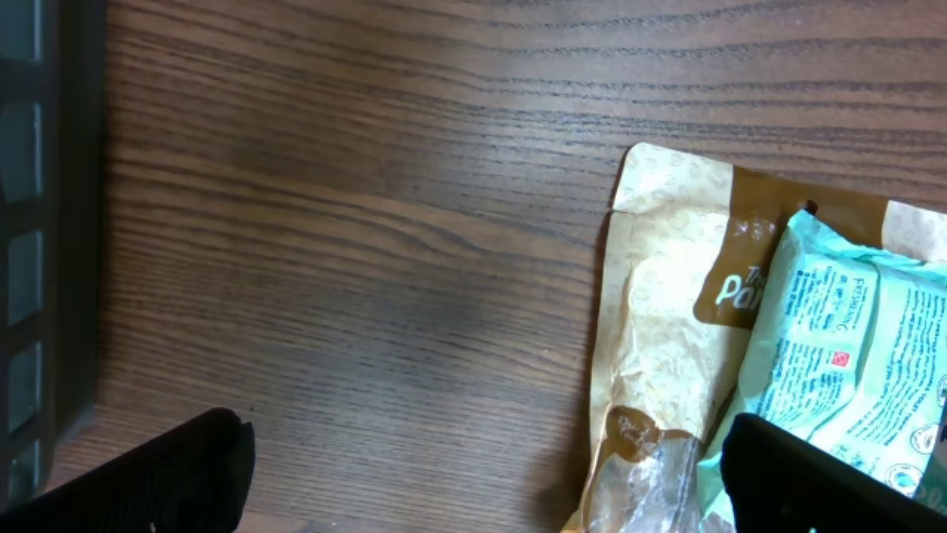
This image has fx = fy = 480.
Input: How far is the pale green packet from the end effector fingertips? Give it in meters. Tell me briefly.
Output: 0.158 m.
Input: How far away along the pointing direction is the tan snack bag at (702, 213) from the gripper fingertips? Give it in meters. Tell me briefly.
Output: About 0.107 m along the axis.
Input: How far is the tan snack bag from the tool's pointing line, up or down, in the wrist camera image? Give it in meters. Answer in a sentence.
Output: It's 0.009 m up.
Input: What lateral correction lines the TCP up with the tan snack bag? Give it in meters. Answer in a sentence.
Output: It comes to 0.089 m to the right.
